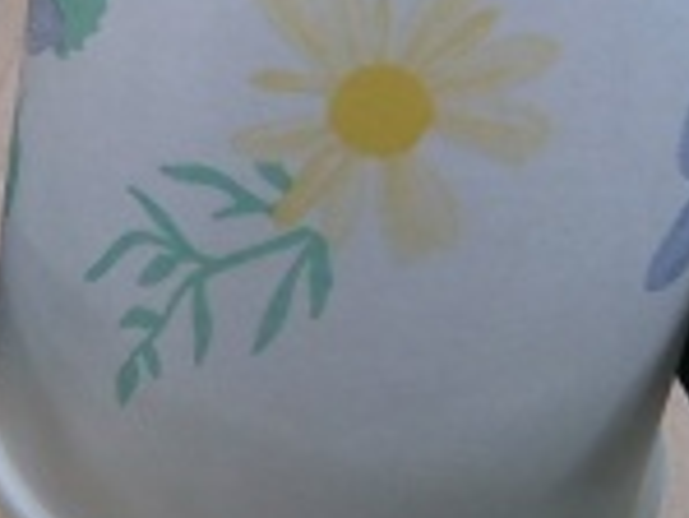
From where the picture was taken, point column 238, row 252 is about 7 cm away.
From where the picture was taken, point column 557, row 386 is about 7 cm away.
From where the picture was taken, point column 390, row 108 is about 6 cm away.
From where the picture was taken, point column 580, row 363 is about 7 cm away.
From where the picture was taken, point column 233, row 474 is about 7 cm away.
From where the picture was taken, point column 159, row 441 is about 7 cm away.
